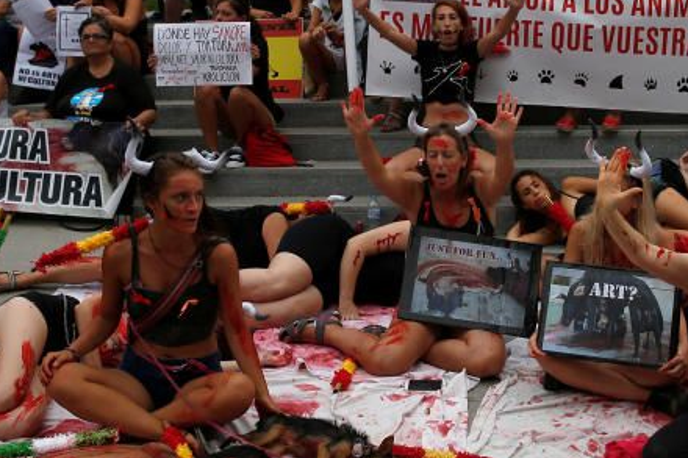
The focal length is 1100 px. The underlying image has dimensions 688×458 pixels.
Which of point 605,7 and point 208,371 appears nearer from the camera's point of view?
point 208,371

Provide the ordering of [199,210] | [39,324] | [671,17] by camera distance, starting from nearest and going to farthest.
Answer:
[199,210] < [39,324] < [671,17]

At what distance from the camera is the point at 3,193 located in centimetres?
789

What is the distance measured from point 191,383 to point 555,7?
13.8 feet

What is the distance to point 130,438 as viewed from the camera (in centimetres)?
428

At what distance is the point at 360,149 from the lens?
5.28 metres

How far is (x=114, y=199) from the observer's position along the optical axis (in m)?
7.66

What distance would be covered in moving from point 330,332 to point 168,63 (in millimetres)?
3141

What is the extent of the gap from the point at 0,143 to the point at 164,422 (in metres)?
4.28

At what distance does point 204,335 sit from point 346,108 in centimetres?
148

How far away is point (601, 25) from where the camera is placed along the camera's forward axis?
7.34m

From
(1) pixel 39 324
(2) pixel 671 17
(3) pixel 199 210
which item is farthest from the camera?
(2) pixel 671 17

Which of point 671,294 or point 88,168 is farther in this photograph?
point 88,168

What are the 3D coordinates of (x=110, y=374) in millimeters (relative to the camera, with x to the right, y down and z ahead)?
(-889, 550, 4392)

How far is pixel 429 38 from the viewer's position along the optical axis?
7645 mm

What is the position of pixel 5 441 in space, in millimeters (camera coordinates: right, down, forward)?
(-1331, 832, 4598)

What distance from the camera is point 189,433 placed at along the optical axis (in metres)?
4.38

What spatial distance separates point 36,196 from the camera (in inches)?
308

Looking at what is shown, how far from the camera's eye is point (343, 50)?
8.40 m

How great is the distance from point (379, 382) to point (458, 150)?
115 centimetres

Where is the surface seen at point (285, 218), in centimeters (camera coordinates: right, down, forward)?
(-32, -7, 620)

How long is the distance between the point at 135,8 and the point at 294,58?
1.24 m

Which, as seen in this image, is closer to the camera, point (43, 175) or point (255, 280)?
point (255, 280)
